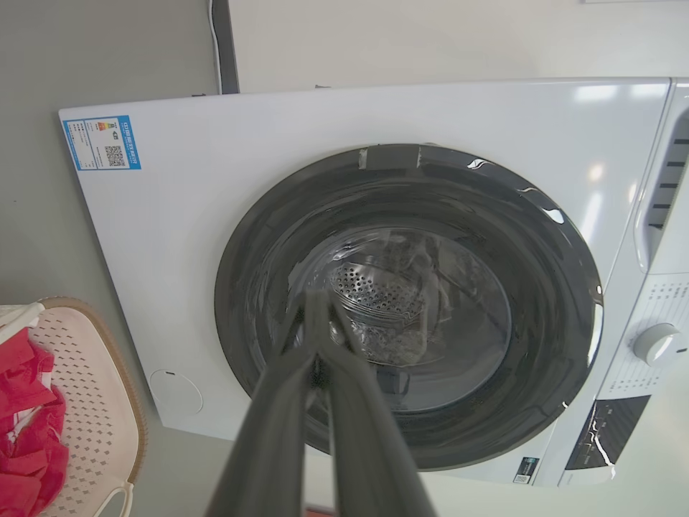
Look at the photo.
Query: i need the depth for the point at x=64, y=222
Answer in cm. Digits only.
Result: 46.6
Query: Determine whether the point at x=109, y=137 is positioned at a distance of less than 70 cm from the camera.
Result: yes
Query: Tell me how far into the scene the point at x=380, y=96 sits, measured from the camera. Answer in cm. Digits only.
Result: 40.1
